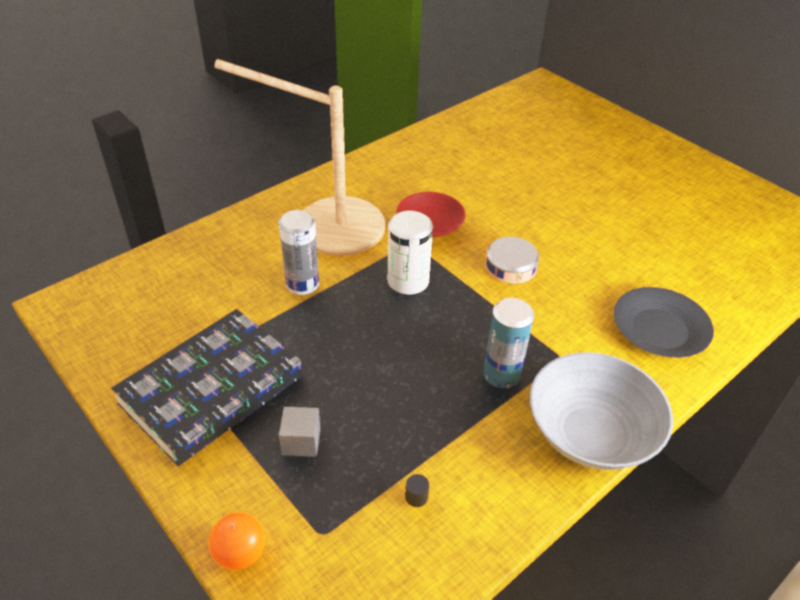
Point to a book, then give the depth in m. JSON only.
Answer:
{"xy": [207, 385], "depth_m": 0.989}

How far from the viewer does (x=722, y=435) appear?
181.3 cm

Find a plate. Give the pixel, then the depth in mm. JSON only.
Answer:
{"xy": [663, 322], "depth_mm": 1137}

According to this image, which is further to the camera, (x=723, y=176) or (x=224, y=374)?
(x=723, y=176)

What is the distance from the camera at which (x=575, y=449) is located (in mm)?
967

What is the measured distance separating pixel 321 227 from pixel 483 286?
29.8cm

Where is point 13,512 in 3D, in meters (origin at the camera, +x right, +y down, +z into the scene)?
(-0.966, 0.531, 1.839)

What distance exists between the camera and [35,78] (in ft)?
11.05

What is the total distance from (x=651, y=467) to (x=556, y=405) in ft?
3.66

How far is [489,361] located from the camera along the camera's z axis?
1018 millimetres

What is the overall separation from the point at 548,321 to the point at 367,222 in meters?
0.36

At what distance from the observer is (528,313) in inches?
37.82

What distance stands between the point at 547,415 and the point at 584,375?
0.274 ft

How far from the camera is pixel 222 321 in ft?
3.52

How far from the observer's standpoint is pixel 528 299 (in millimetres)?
1172

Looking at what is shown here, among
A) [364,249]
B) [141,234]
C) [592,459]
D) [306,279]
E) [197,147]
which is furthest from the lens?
[197,147]

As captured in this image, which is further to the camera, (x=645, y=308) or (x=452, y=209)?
(x=452, y=209)

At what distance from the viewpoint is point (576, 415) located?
1007 millimetres

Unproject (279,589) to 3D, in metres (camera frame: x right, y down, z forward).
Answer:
(-0.136, 0.327, 0.830)
